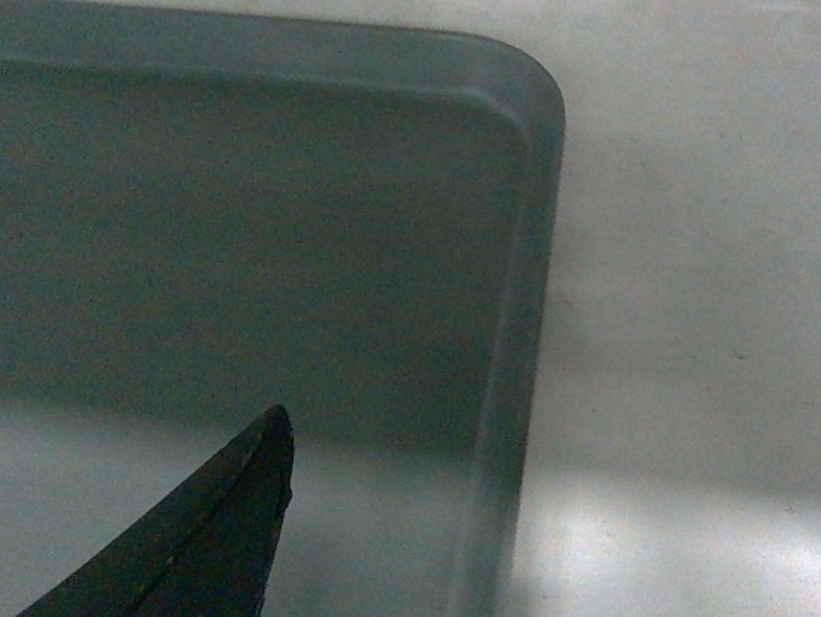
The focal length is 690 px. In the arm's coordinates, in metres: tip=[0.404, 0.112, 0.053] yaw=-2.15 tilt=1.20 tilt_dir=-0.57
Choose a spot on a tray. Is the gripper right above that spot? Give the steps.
Tray: pixel (222, 222)
Spot straight below the gripper: (560, 514)
Gap right in the picture: about -0.084 m
Gap up in the picture: about 0.072 m
Picture right, in the arm's axes = (cos(yaw), sin(yaw)) = (cos(-2.15), sin(-2.15)) = (-0.547, -0.837)
Picture up, in the arm's axes = (-sin(yaw), cos(yaw)) = (0.837, -0.547)
Move = gap right * picture right + gap up * picture up = -0.084 * (-0.547, -0.837) + 0.072 * (0.837, -0.547) = (0.106, 0.031) m
Goal = tip + move = (0.404, 0.112) + (0.106, 0.031) = (0.510, 0.143) m
Length of the move = sqrt(0.106^2 + 0.031^2) = 0.110 m
Lined up (within 0.02 m)? 0.110 >= 0.02, so no
